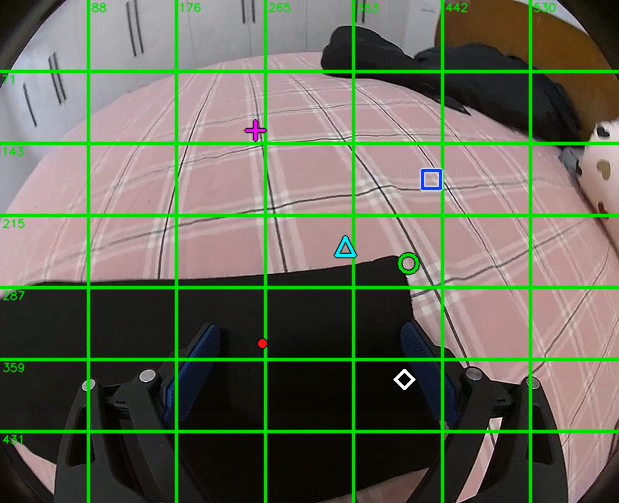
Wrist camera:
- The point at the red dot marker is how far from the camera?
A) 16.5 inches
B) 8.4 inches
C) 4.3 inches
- C) 4.3 inches
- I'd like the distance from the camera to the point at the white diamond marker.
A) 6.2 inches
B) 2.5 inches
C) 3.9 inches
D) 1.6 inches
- C) 3.9 inches
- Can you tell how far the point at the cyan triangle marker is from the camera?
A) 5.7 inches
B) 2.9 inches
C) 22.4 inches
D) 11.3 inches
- A) 5.7 inches
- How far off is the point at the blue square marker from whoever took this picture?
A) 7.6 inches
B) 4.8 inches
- A) 7.6 inches
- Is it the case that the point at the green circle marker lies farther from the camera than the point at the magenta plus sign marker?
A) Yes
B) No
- B) No
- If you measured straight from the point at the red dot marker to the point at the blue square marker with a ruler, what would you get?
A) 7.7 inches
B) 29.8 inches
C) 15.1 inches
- A) 7.7 inches
